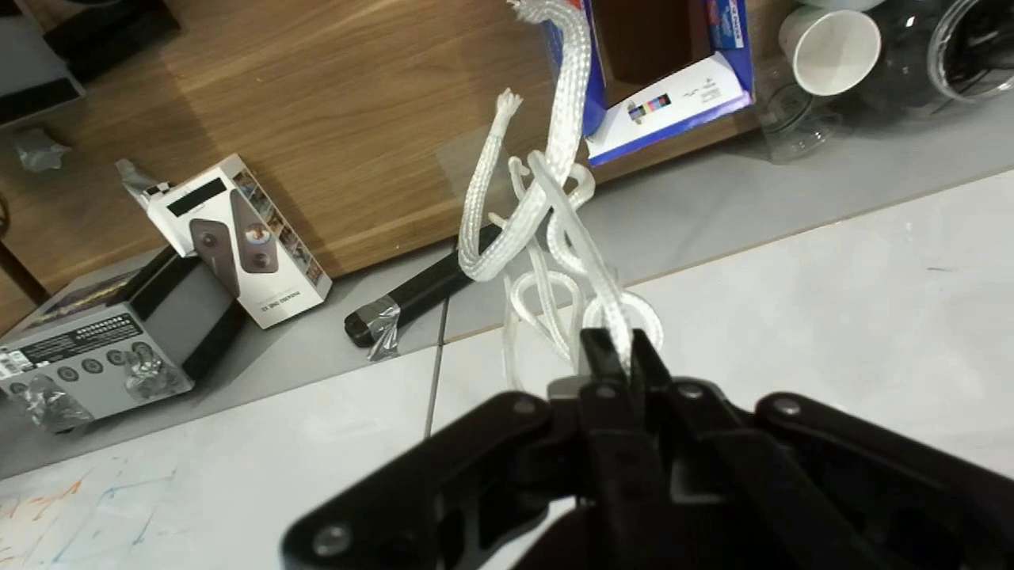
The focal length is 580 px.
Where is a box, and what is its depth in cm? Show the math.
Pixel: (216, 216)
Opposite edges: (189, 181), (291, 316)
Apparent span = √((291 − 189)² + (316 − 181)²) = 169 px
True span ≈ 23.2 cm
Distance = focal length × true span / apparent span = 580 × 23.2 / 169 = 79.6 cm
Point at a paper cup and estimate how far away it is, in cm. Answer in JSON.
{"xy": [829, 38], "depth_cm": 64.5}
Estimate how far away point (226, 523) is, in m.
0.56
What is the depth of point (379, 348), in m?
0.72
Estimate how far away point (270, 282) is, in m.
0.84
